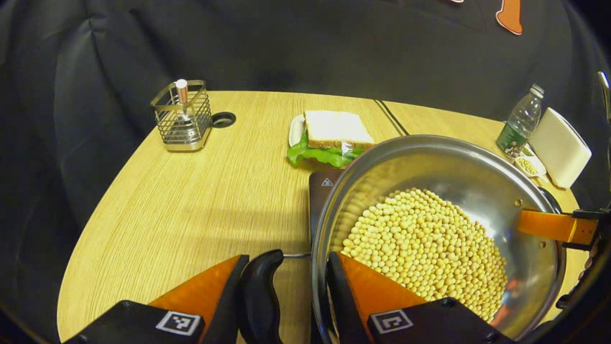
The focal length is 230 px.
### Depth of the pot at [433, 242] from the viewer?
Roughly 19.9cm.

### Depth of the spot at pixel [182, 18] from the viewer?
Roughly 39.3cm.

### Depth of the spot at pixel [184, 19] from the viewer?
Roughly 39.8cm.

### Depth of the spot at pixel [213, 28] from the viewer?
Roughly 43.1cm.

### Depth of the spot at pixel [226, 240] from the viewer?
Roughly 25.3cm.

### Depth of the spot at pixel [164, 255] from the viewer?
Roughly 22.0cm.

